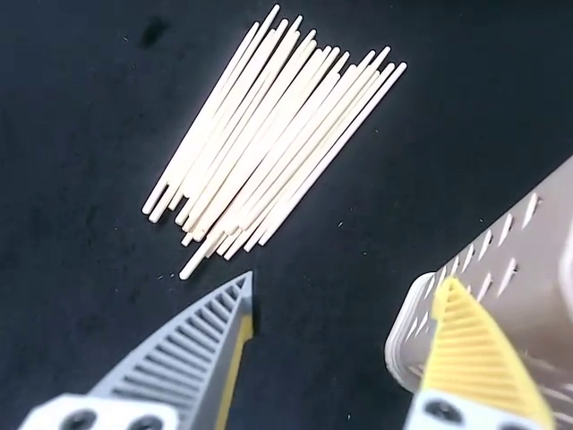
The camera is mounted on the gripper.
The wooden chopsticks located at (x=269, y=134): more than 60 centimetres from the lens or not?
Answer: nope
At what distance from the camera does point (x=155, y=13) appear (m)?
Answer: Around 0.332 metres.
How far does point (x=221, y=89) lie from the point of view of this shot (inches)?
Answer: It's roughly 12.2 inches from the lens.
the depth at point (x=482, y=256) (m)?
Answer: I'd say 0.167 metres.
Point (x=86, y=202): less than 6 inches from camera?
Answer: nope
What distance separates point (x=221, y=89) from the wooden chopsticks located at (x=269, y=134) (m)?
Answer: Around 0.055 metres, point to point.
